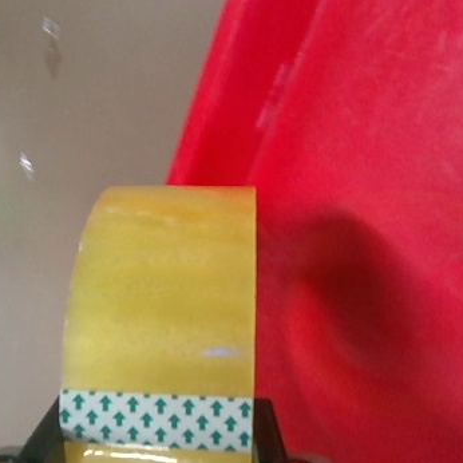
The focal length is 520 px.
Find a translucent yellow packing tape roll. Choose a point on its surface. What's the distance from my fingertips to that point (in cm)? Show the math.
Where the fingertips would meet: pixel (167, 424), depth ≈ 16.4 cm
Translucent yellow packing tape roll: pixel (158, 380), depth ≈ 12.6 cm
Forward = object depth − fingertip depth = 12.6 − 16.4 = -3.8 cm
Right of the fingertips ≈ 0.0 cm
Down from the fingertips ≈ -2.5 cm
Total distance = √(forward² + right² + down²) = √((-3.8)² + 0.0² + (-2.5)²) = 4.5 cm
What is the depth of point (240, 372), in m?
0.124
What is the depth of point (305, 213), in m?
0.219
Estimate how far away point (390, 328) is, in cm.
19.1
